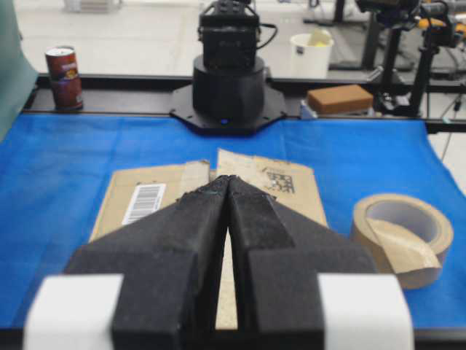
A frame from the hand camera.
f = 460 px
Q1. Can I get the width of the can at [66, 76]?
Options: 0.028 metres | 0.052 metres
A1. 0.052 metres

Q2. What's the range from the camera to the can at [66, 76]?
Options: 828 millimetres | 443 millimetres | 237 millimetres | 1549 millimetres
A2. 828 millimetres

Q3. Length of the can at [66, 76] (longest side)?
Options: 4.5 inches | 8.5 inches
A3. 4.5 inches

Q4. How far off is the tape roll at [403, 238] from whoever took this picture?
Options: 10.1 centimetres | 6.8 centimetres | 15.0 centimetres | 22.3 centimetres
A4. 10.1 centimetres

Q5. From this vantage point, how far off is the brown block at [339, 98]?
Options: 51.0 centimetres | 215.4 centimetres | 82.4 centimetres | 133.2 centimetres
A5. 82.4 centimetres

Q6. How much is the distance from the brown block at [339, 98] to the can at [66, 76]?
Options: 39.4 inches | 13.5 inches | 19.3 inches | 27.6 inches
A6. 19.3 inches

